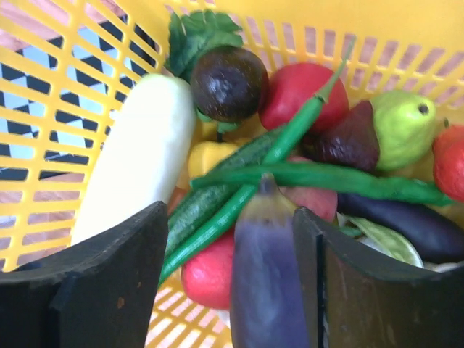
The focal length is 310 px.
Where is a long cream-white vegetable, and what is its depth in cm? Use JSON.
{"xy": [143, 155], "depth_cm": 23.5}
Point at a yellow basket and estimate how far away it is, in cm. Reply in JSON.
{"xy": [461, 51], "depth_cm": 20.4}
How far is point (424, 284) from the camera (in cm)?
4.3
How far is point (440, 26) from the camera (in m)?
0.188
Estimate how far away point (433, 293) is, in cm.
4.3
